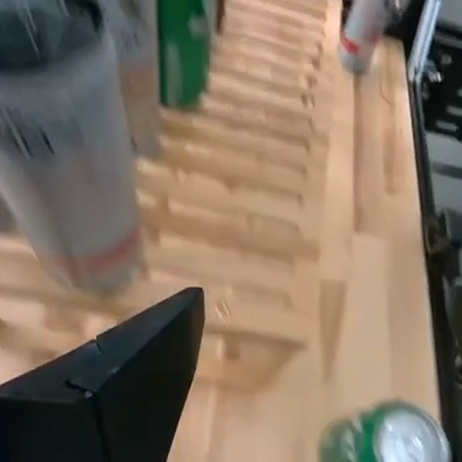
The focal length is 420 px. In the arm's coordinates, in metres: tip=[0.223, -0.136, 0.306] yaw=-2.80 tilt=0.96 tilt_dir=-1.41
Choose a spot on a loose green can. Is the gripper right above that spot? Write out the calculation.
Loose green can: pixel (386, 435)
Spot straight below the gripper: (221, 449)
Offset right in the picture: about 0.103 m
Offset up in the picture: about -0.002 m
Picture right, in the arm's axes = (cos(yaw), sin(yaw)) = (cos(-2.80), sin(-2.80)) = (-0.942, -0.335)
Picture up, in the arm's axes = (-sin(yaw), cos(yaw)) = (0.335, -0.942)
Move = offset right * picture right + offset up * picture up = 0.103 * (-0.942, -0.335) + (-0.002) * (0.335, -0.942) = (-0.098, -0.033) m
Target = tip + move = (0.223, -0.136) + (-0.098, -0.033) = (0.125, -0.169) m
Distance to move = sqrt((-0.098)^2 + (-0.033)^2) = 0.103 m
Lined up (within 0.02 m)? 0.103 >= 0.02, so no
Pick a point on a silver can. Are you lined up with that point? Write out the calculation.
Silver can: pixel (34, 128)
Spot straight below the gripper: (221, 449)
Offset right in the picture: about -0.090 m
Offset up in the picture: about 0.051 m
Picture right, in the arm's axes = (cos(yaw), sin(yaw)) = (cos(-2.80), sin(-2.80)) = (-0.942, -0.335)
Picture up, in the arm's axes = (-sin(yaw), cos(yaw)) = (0.335, -0.942)
Move = offset right * picture right + offset up * picture up = -0.090 * (-0.942, -0.335) + 0.051 * (0.335, -0.942) = (0.102, -0.018) m
Target = tip + move = (0.223, -0.136) + (0.102, -0.018) = (0.325, -0.154) m
Distance to move = sqrt(0.102^2 + (-0.018)^2) = 0.104 m
Lined up (within 0.02 m)? 0.104 >= 0.02, so no
